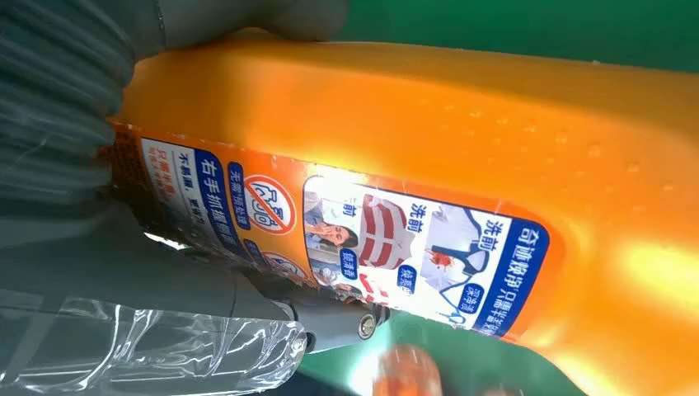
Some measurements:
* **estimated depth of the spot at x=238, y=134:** 8.3 cm
